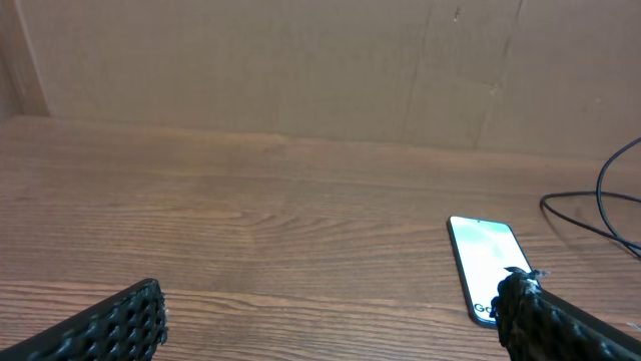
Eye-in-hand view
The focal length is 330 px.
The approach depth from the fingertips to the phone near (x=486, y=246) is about 22.6cm.
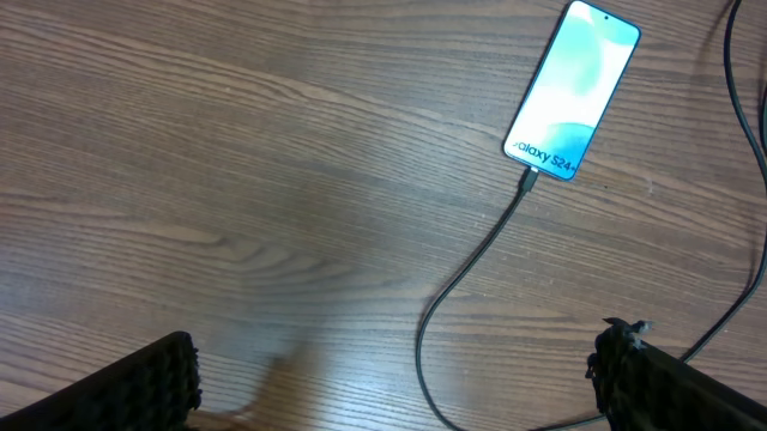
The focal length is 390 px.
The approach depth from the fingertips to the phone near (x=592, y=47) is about 32.4cm.
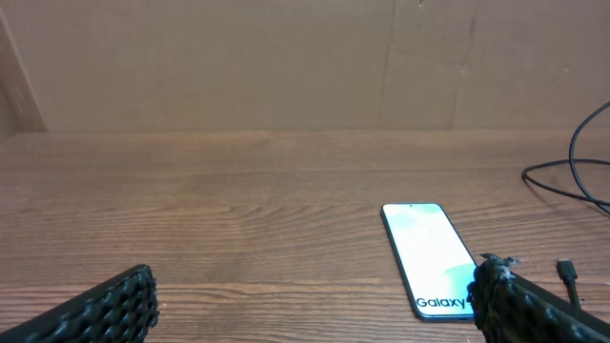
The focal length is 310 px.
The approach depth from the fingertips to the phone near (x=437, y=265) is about 16.2cm.
